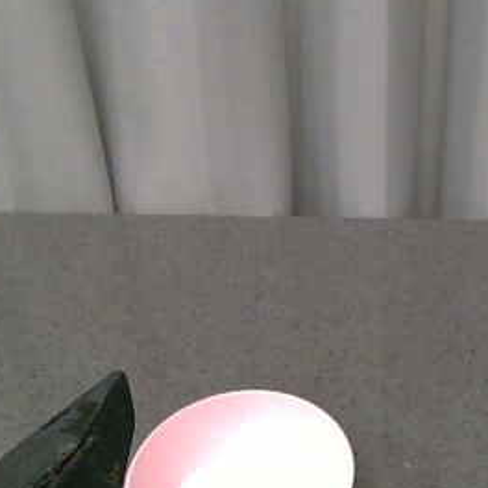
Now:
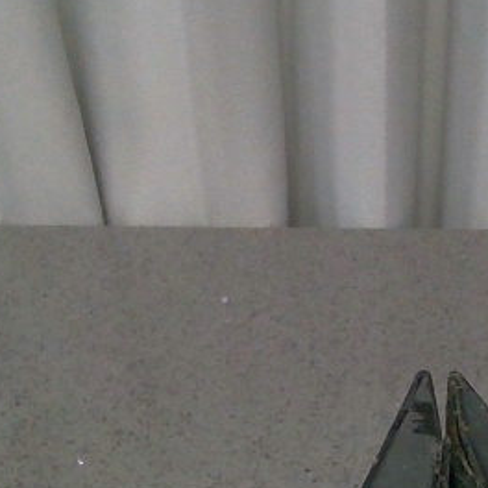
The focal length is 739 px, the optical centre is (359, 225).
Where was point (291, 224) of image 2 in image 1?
[294, 213]
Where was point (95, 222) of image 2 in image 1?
[106, 210]
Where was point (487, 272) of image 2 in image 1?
[483, 259]
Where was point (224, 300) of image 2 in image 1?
[230, 283]
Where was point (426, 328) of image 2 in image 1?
[423, 310]
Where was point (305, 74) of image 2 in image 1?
[310, 68]
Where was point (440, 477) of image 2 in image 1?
on the gripper
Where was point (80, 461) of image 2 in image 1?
hidden
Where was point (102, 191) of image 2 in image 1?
[113, 180]
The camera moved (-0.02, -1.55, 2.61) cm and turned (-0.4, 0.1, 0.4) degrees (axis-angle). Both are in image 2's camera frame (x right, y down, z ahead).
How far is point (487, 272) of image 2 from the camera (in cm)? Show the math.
Same point in image 1: (483, 259)
Lens distortion: small
Corrected for the turn = (483, 259) rotated by (0.4, -0.1, -0.4) degrees = (482, 253)
Shift in y = 253 − 272 = -19 px
Pixels from centre = 253 − 225 = 28 px
Depth = (focal length × move down − pixels from centre × move ahead) ÷ shift = (739 × (-1.55) − 28 × 2.61) ÷ (-19) = (-1145.45 − 73.08) ÷ (-19) = -1218.53 ÷ (-19) = 64.1 cm
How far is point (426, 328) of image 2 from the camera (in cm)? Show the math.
Same point in image 1: (423, 310)
Lens distortion: small
Corrected for the turn = (423, 310) rotated by (0.4, -0.1, -0.4) degrees = (422, 304)
Shift in y = 304 − 328 = -24 px
Pixels from centre = 304 − 225 = 79 px
Depth = (focal length × move down − pixels from centre × move ahead) ÷ shift = (739 × (-1.55) − 79 × 2.61) ÷ (-24) = (-1145.45 − 206.19) ÷ (-24) = -1351.64 ÷ (-24) = 56.3 cm
